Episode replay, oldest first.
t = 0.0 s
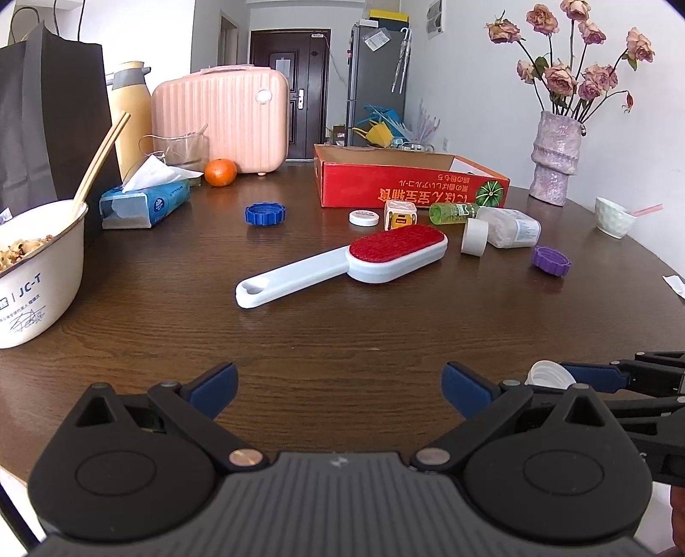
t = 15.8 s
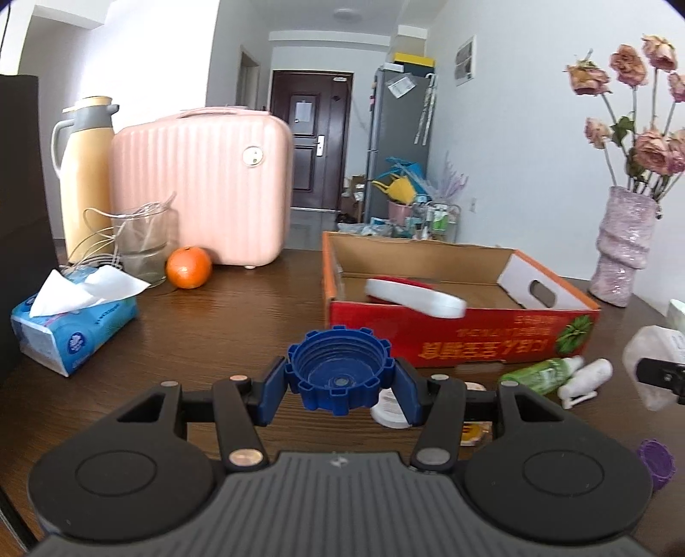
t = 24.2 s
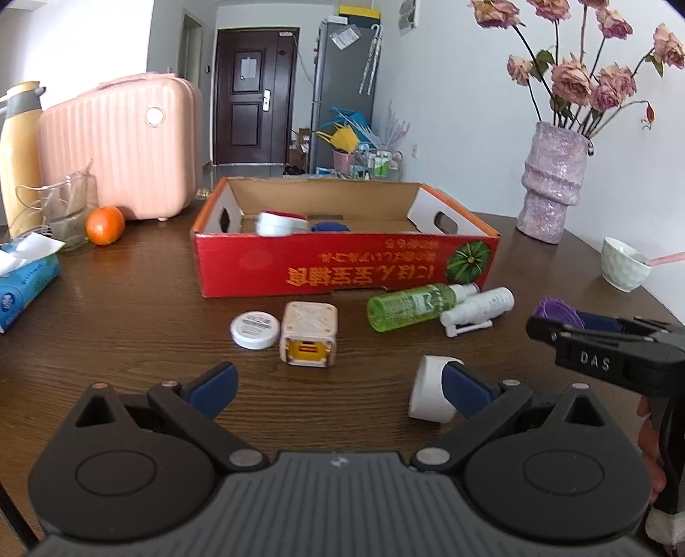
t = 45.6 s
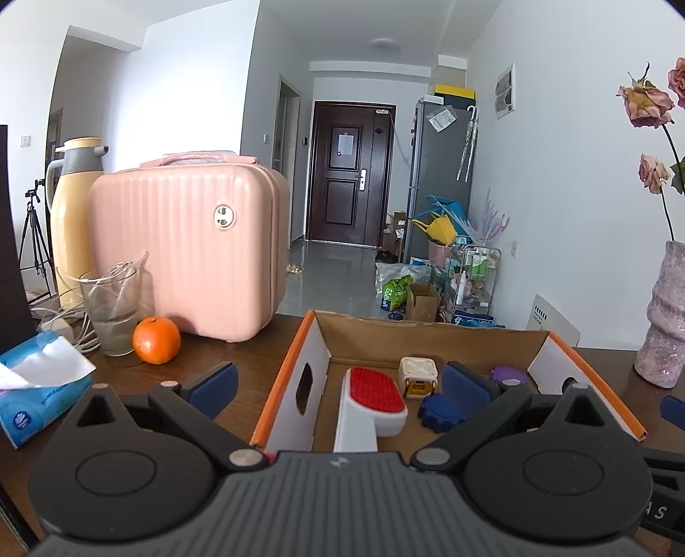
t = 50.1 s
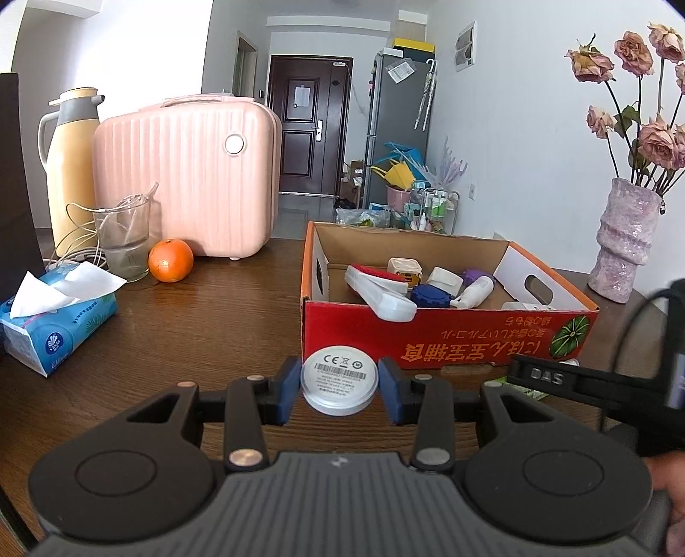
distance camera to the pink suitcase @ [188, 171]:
0.390 metres
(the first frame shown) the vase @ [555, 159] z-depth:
0.628 metres
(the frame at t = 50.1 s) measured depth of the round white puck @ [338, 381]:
0.132 metres
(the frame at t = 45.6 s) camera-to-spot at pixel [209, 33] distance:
2.053 metres
